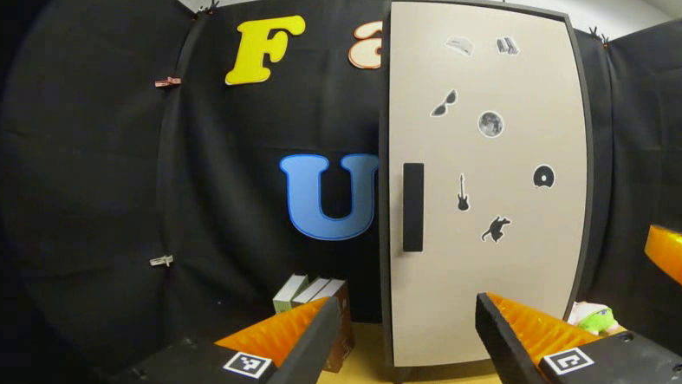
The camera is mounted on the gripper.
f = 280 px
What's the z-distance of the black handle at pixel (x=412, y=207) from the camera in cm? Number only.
40.6
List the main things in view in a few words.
Cabinet door, stickers, letter cutouts, books or boxes, black curtain, clips, orange-tipped gripper
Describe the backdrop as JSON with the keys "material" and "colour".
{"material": "fabric", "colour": "black"}
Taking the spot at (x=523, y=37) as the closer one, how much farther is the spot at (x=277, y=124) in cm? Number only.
54.2
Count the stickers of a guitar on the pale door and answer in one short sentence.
There is one guitar sticker on the door.
